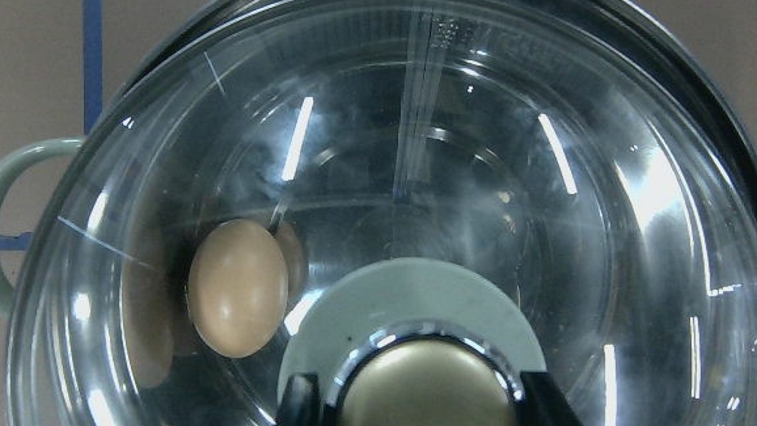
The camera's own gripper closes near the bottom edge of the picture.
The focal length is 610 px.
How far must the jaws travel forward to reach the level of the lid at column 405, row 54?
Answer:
It's 94mm.
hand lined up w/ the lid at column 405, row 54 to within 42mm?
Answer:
no
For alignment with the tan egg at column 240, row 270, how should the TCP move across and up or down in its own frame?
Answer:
67mm left and 12mm up.
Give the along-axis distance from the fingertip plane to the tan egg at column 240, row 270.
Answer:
Approx. 94mm.
